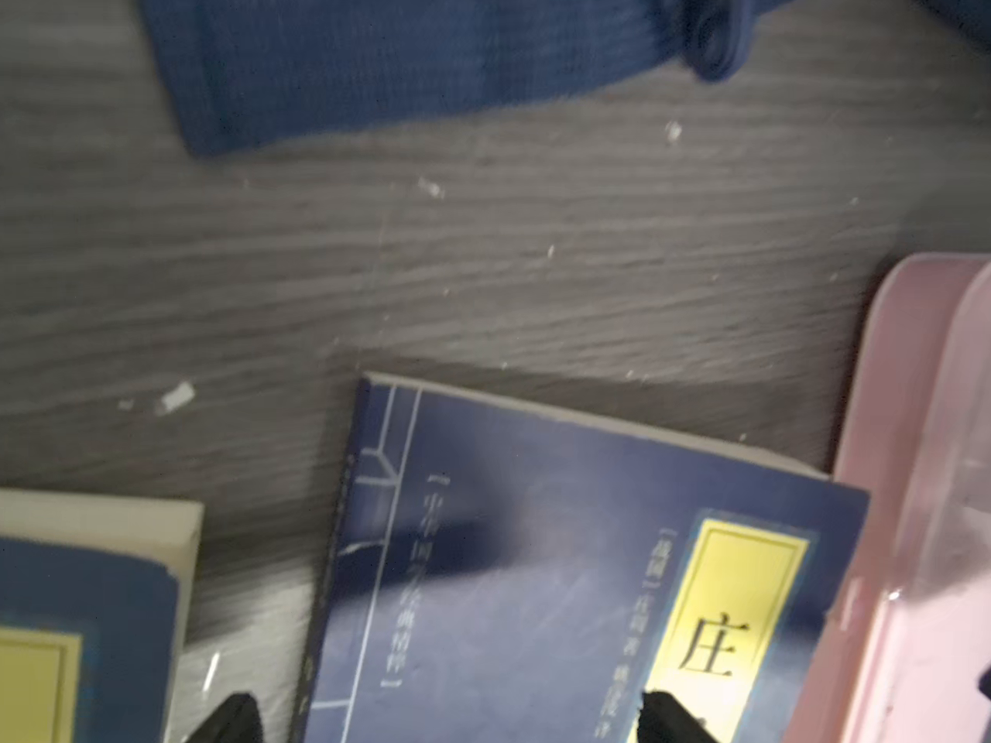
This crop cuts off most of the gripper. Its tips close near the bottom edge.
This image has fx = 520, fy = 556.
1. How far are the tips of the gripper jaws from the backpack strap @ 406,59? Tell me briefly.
Around 4 inches to the backpack strap @ 406,59.
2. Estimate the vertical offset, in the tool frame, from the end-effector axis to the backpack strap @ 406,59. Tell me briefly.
Go 4 inches up.
